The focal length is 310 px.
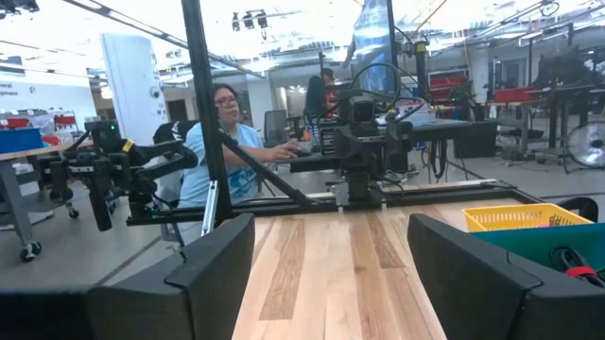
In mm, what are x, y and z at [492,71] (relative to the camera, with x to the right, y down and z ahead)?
(2687, -1433, 4334)

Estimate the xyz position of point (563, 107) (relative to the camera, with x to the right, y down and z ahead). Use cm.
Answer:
(333.5, -83.4, 390.8)

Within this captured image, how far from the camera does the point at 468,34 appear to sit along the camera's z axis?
4255mm

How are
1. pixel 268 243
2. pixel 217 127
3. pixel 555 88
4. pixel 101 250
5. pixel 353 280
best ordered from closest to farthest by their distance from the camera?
pixel 353 280
pixel 268 243
pixel 217 127
pixel 101 250
pixel 555 88

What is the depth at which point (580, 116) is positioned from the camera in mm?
3857

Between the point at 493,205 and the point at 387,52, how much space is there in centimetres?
64.8

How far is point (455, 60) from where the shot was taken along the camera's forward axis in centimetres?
437.0

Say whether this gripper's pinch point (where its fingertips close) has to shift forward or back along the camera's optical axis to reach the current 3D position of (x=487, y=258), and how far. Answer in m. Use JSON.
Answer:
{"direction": "back", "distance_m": 0.038}

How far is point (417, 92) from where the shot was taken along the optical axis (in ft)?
4.947

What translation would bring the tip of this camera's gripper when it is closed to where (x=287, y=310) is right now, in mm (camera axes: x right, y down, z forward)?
(-32, 171, 312)

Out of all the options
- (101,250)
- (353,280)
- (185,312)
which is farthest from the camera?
(101,250)

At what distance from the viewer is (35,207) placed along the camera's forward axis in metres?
3.319

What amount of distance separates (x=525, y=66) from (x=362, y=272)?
5.062 metres

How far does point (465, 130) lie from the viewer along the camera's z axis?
1238 mm

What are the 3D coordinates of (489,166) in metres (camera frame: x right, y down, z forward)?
(2.470, -0.072, 4.075)

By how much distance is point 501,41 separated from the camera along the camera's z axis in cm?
426.0

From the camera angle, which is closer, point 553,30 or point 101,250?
point 101,250

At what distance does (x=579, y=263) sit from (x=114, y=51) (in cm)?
433.7

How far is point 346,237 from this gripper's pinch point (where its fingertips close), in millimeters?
537

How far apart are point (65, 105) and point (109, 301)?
525.6 cm

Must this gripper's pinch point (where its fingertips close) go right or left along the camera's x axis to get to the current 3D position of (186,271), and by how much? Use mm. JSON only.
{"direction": "left", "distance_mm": 35}

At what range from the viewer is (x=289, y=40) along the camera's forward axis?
4461 millimetres

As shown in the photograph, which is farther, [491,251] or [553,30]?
[553,30]

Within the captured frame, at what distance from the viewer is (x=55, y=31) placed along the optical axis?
12.851 ft

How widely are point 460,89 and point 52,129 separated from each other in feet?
16.426

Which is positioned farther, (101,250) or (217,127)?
(101,250)

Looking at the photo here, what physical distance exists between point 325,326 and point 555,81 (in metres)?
4.971
